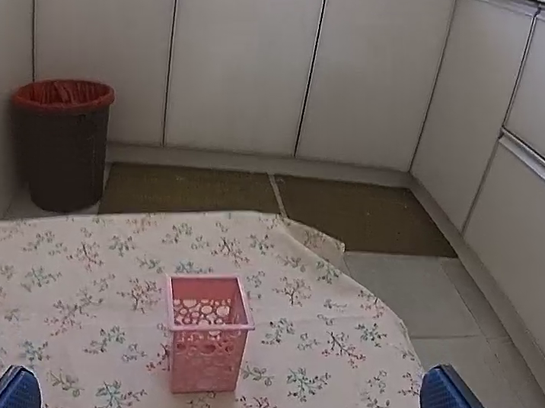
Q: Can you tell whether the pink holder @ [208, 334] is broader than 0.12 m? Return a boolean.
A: False
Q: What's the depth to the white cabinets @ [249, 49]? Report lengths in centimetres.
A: 122.6 cm
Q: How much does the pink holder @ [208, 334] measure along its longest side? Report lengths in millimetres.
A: 120 mm
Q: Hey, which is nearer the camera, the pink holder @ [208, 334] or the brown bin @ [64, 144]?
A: The pink holder
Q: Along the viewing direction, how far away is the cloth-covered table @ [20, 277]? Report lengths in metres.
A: 0.567 m
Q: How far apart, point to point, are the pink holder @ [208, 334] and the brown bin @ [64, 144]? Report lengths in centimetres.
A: 80.6 cm
